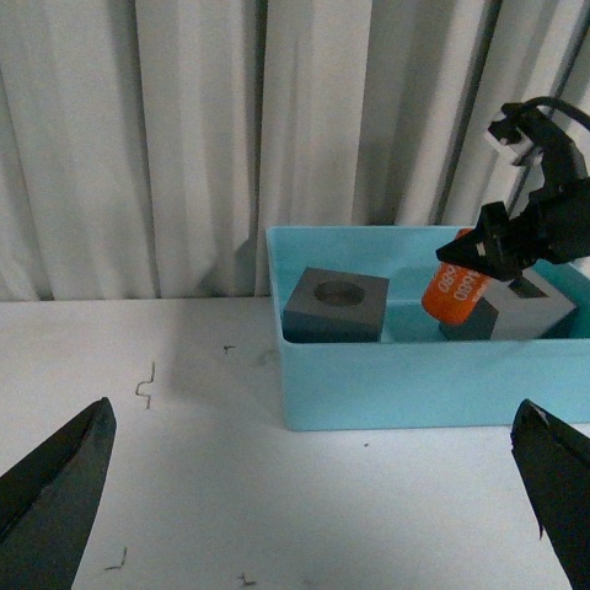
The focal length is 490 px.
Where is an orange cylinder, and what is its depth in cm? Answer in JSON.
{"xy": [457, 288], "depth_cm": 42.6}
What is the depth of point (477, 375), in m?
0.401
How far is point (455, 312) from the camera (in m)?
0.434
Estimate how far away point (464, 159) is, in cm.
55.9
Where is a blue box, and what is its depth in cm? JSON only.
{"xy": [411, 380], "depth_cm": 40.3}
